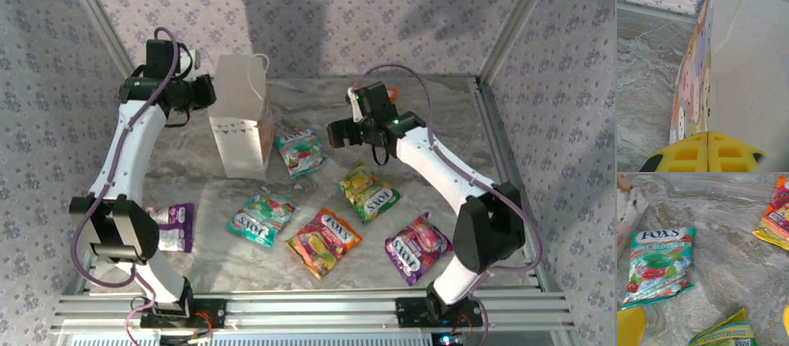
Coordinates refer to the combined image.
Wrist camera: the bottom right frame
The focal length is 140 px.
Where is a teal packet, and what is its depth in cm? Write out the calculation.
Position in the image: (659, 265)
Edges: (656, 301), (660, 230)
Size in pixels = sqrt((660 - 656)^2 + (301 - 230)^2) = 71 px
True size ≈ 13.7 cm
Distance from the camera = focal length * true size / size in pixels = 140 * 13.7 / 71 = 27.0 cm
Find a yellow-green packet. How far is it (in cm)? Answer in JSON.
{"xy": [723, 337], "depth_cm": 21.1}
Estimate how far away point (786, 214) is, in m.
0.259
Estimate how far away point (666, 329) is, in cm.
25.5
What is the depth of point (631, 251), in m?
0.269
